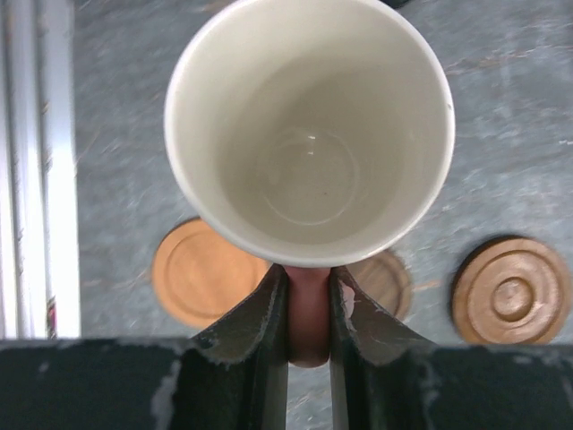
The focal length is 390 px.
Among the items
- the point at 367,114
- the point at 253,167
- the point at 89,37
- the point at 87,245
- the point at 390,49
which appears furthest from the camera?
the point at 87,245

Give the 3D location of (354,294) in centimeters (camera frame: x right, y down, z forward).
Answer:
(1.8, 2.1, 10.1)

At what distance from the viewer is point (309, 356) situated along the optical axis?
4.58 inches

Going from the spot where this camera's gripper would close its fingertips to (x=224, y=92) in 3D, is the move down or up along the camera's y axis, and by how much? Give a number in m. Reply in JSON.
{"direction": "up", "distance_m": 0.057}

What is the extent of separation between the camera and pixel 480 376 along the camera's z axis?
3.1 centimetres

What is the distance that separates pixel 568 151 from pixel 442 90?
0.933ft

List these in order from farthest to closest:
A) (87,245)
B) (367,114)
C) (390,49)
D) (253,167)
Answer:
(87,245)
(253,167)
(367,114)
(390,49)

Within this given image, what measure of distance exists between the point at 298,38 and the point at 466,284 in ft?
0.879

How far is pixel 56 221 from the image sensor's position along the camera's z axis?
0.301 m

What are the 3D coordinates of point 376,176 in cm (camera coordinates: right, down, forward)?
(3.5, -1.5, 14.8)

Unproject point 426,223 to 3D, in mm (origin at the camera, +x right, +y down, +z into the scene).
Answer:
(117, 7, 314)

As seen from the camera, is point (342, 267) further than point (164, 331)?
No

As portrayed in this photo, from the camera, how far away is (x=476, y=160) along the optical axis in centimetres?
30.8

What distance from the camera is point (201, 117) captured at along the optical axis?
11.7 centimetres

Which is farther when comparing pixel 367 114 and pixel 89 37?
pixel 89 37

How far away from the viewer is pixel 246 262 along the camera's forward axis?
0.305m

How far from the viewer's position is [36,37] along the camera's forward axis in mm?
283

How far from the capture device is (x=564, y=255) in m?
0.324

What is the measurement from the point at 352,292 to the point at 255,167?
82 mm

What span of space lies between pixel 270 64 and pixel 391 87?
0.040 m

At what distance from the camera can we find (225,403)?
0.047m

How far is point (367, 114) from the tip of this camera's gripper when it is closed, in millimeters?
60

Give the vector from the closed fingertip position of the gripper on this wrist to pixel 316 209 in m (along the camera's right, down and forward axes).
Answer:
(0.004, -0.022, 0.018)

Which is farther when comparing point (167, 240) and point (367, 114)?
point (167, 240)

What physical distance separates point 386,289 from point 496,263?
96mm

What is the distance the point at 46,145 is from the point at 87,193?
0.145 feet

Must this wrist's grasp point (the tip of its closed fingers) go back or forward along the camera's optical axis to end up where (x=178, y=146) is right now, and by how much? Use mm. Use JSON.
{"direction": "back", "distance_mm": 46}
